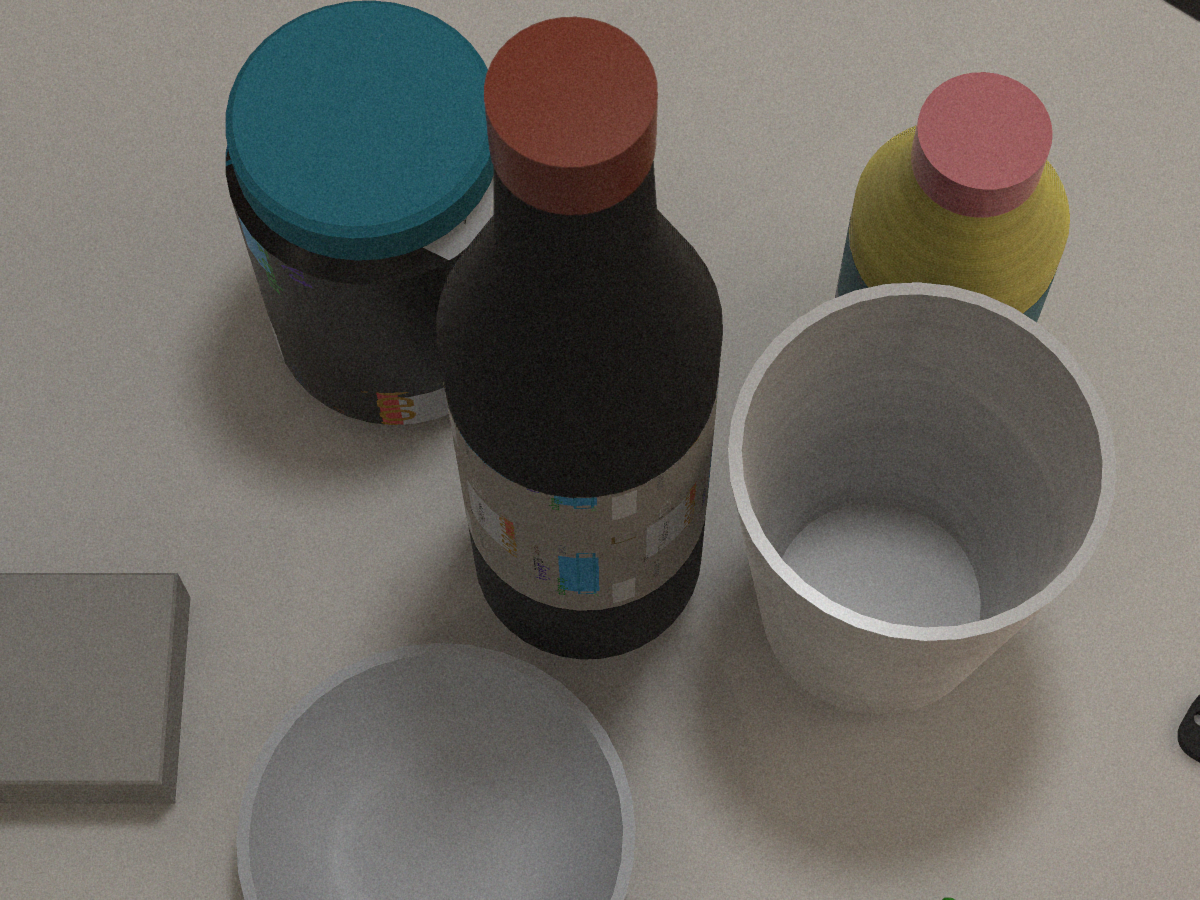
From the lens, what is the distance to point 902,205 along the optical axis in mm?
538

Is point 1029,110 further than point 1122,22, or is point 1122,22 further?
point 1122,22

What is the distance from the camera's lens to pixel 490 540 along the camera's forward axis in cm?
55.1

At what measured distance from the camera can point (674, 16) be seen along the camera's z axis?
67.9cm

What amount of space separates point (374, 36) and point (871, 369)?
0.464 ft

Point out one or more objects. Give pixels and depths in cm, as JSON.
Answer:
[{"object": "bottle", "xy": [580, 354], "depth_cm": 45.5}, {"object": "cup", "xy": [913, 488], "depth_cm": 60.6}]

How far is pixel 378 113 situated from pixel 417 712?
0.153 meters

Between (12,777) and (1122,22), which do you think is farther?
(1122,22)

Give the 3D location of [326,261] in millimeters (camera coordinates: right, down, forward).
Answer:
(-64, -44, 545)

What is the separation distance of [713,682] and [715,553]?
3.5cm

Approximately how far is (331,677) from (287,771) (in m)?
0.025

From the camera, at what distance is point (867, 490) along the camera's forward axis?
610mm

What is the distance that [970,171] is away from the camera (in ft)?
1.694

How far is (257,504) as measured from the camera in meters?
0.622

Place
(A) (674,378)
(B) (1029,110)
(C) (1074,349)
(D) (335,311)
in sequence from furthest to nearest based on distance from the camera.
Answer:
(C) (1074,349)
(D) (335,311)
(B) (1029,110)
(A) (674,378)

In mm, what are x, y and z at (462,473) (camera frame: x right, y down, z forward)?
(-31, 5, 534)

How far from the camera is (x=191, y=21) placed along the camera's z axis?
68.0cm

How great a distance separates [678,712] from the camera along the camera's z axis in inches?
23.58
